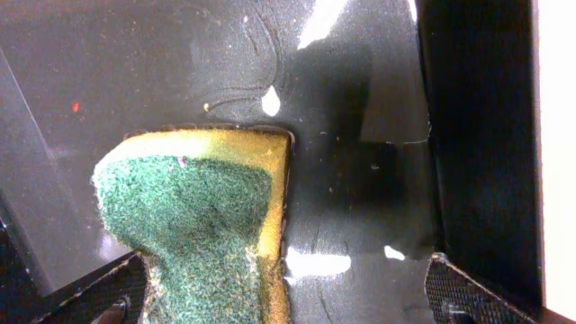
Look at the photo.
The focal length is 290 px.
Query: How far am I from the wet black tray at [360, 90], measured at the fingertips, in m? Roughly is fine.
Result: The straight-line distance between the gripper tips and the wet black tray at [360, 90] is 0.06 m.
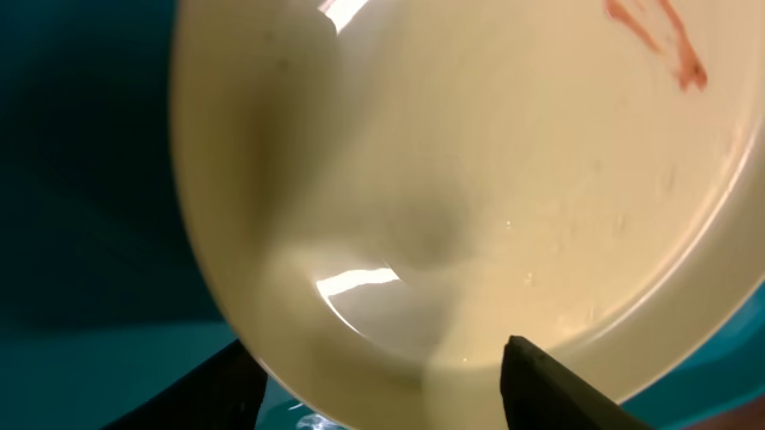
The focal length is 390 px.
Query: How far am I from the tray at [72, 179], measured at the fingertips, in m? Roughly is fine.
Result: The straight-line distance between the gripper tips and the tray at [72, 179] is 0.08 m.
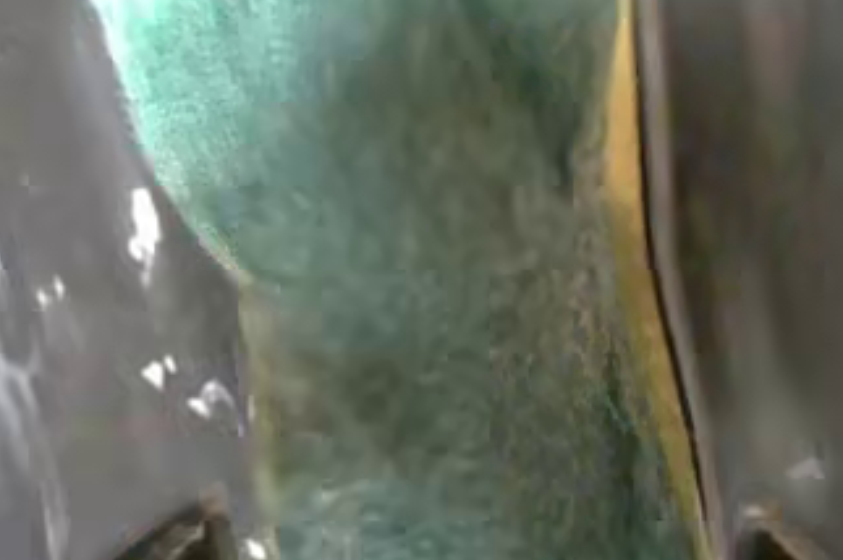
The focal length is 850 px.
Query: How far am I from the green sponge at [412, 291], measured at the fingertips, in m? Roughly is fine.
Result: The straight-line distance between the gripper tips and the green sponge at [412, 291] is 0.03 m.
